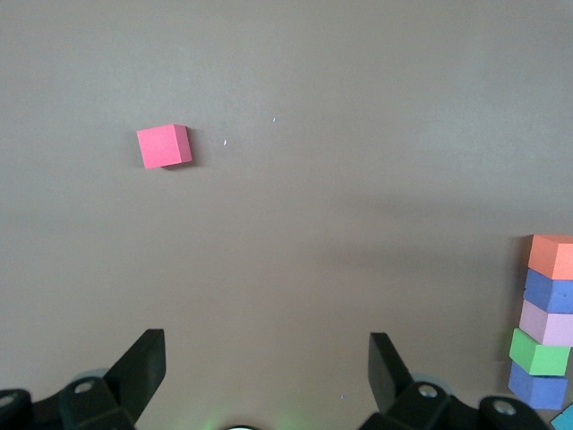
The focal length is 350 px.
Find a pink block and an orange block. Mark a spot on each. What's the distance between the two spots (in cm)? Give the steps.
Pink block: pixel (164, 143), depth ≈ 53.2 cm
Orange block: pixel (551, 250), depth ≈ 56.0 cm
Offset in the image plane ≈ 64.2 cm
Depth offset = 56.0 − 53.2 = 2.8 cm
Distance = √(offset in the image plane² + depth offset²) = √(64.2² + 2.8²) = 64.3 cm
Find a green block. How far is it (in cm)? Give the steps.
Location: (542, 360)
Opposite edges: (531, 375), (542, 344)
Apparent span = √((542 − 531)² + (375 − 344)²) = 33 px
Physical span ≈ 5.8 cm
Distance = focal length × physical span / apparent span = 350 × 5.8 / 33 = 61.5 cm
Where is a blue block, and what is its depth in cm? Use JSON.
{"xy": [551, 296], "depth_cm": 56.4}
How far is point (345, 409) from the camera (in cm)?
68.8
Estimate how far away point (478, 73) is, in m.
0.56
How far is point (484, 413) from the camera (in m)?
0.10
